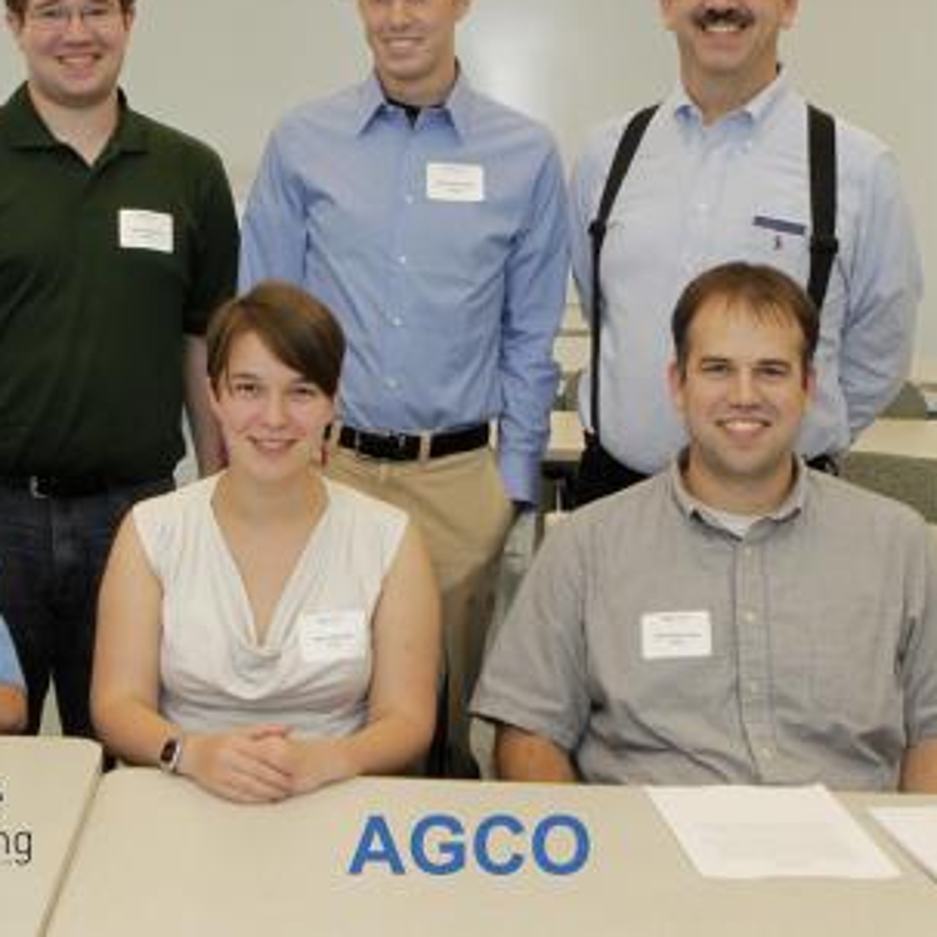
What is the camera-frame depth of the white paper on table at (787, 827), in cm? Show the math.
Opposite edges: (646, 789), (898, 874)
Real size parallel to the image plane ≈ 30.1 cm
Size in the image = √((898 − 646)² + (874 − 789)²) = 266 px
Focal length ≈ 1510 px
Depth = focal length × real size ÷ size in the image = 1510 × 30.1 ÷ 266 = 170.9 cm
